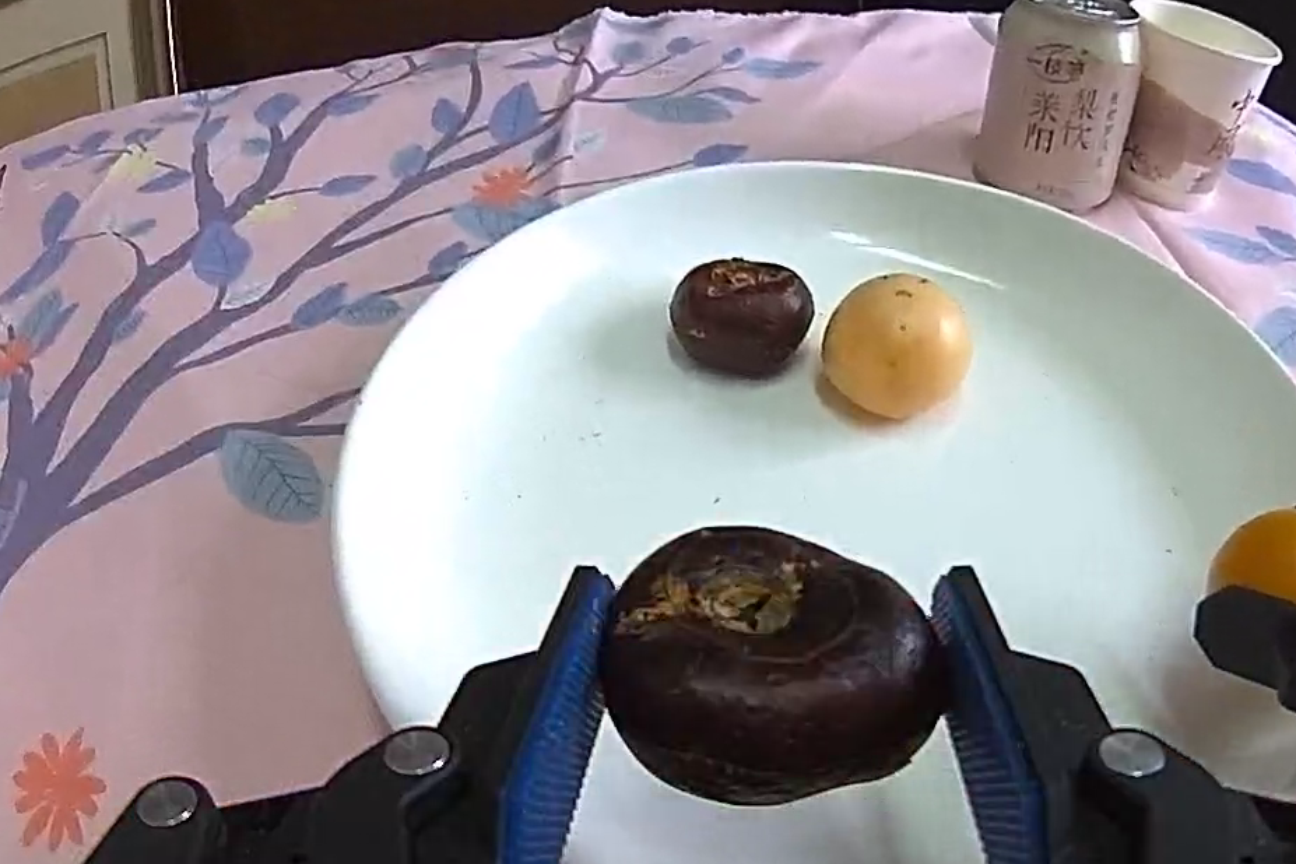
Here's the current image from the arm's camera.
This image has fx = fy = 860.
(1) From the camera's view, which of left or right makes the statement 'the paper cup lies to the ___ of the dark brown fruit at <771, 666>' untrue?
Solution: left
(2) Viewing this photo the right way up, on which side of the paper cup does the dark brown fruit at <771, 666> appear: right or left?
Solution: left
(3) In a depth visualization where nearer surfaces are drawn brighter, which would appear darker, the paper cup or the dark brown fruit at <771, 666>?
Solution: the paper cup
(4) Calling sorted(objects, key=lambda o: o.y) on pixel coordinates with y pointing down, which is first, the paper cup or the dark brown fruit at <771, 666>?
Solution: the paper cup
